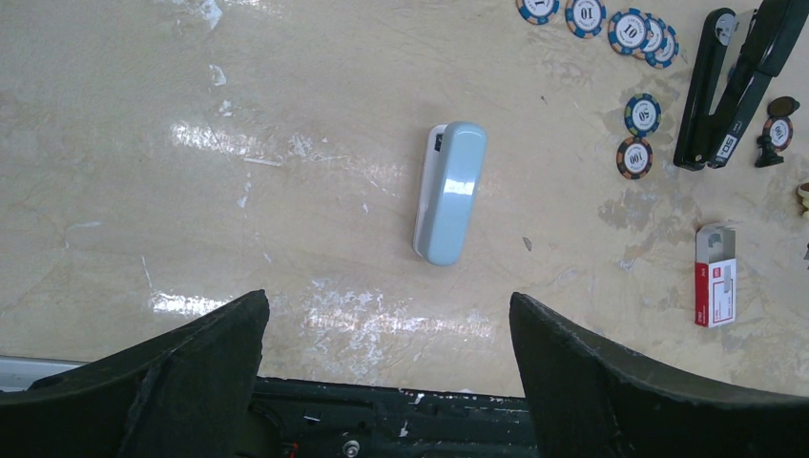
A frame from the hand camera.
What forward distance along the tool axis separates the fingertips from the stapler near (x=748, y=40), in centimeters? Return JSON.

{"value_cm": 27.4}

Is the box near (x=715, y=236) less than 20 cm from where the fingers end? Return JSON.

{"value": false}

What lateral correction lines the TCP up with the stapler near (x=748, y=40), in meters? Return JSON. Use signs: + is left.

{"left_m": -0.299}

